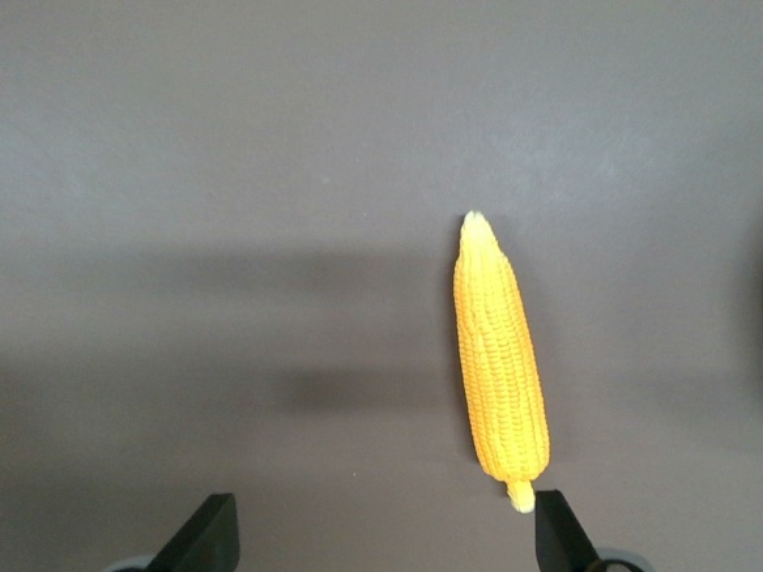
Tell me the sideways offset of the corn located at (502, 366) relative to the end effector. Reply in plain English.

The side-to-side move that centers the gripper on the corn located at (502, 366) is 6.3 cm right.

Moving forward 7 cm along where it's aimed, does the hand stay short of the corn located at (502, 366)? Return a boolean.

True

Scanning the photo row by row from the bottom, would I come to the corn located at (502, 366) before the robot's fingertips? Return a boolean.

False.

